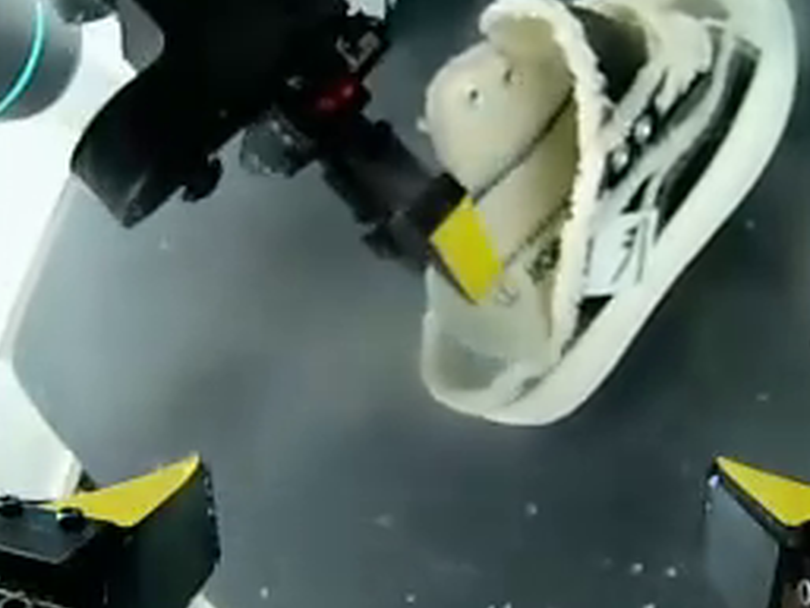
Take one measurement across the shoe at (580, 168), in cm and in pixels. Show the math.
Actual size ≈ 13.5 cm
Edges: (446, 66), (694, 256)
Apparent size = √((694 − 446)² + (256 − 66)²) = 312 px
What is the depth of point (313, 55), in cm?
22.4
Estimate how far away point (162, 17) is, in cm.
20.1
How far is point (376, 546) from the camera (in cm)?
31.9
